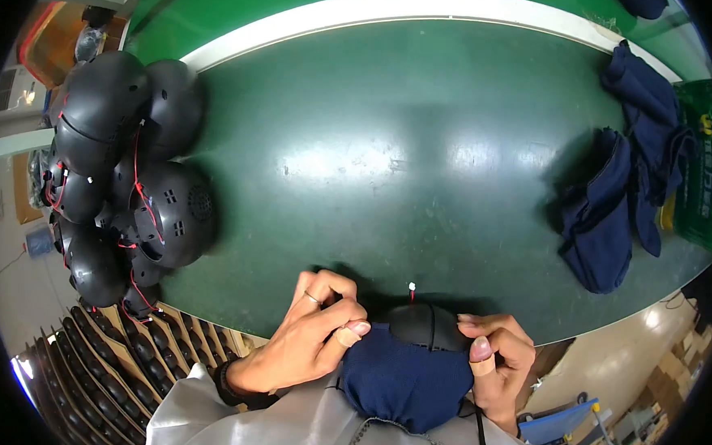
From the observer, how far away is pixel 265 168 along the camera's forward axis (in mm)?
253

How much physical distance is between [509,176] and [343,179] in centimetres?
16.5

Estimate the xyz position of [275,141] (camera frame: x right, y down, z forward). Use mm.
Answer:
(-84, -84, 241)

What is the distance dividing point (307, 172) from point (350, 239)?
0.266ft

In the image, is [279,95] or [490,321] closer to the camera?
[490,321]

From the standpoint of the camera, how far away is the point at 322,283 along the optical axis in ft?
0.768

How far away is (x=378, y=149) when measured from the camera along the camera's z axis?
0.227 meters

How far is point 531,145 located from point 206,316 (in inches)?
20.85

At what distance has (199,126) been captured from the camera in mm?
249

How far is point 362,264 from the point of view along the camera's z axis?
0.862ft

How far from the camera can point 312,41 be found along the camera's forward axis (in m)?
0.203

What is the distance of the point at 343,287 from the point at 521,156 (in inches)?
8.66

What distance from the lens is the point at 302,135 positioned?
23.6cm

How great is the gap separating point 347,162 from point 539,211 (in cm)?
20.6

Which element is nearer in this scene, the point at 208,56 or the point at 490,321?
the point at 490,321

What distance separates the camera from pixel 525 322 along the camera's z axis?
0.240 m

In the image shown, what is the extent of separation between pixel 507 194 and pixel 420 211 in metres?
0.091

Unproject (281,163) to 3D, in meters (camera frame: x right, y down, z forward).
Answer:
(-0.078, -0.061, 0.247)

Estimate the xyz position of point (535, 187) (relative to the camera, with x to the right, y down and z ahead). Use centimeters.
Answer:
(18.1, -3.2, 20.1)

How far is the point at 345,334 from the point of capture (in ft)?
0.718
